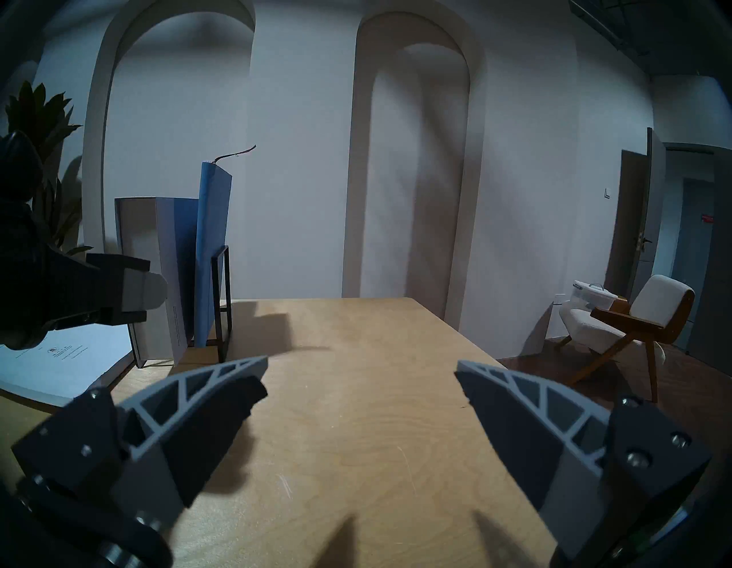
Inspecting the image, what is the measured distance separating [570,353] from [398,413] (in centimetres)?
253.7

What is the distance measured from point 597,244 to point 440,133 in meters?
1.913

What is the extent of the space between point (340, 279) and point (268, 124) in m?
0.830

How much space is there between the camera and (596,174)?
6.975ft

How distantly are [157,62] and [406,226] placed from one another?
1.666 metres

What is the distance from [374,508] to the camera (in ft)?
0.601

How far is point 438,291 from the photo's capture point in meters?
1.919

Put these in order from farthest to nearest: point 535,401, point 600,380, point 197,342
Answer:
point 600,380
point 197,342
point 535,401

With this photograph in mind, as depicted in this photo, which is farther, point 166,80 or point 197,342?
point 166,80

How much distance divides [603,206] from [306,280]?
2730 millimetres

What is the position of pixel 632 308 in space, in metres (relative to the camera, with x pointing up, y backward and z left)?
(-0.180, -1.767, -2.044)

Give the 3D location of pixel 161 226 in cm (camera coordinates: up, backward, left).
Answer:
(5.4, -24.1, 18.8)

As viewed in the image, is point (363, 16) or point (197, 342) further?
point (363, 16)

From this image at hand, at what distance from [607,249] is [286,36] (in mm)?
3111

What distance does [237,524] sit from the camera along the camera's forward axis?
0.522ft

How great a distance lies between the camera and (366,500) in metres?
0.190

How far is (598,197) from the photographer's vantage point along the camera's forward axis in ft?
7.181

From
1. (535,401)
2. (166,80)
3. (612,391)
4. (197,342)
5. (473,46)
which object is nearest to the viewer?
(535,401)

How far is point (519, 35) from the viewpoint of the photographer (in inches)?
55.99

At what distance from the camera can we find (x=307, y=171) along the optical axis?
132.1 centimetres

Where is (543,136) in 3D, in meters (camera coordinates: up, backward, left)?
(0.964, -1.634, -1.187)

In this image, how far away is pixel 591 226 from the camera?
7.339 ft

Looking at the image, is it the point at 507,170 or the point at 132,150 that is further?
the point at 507,170
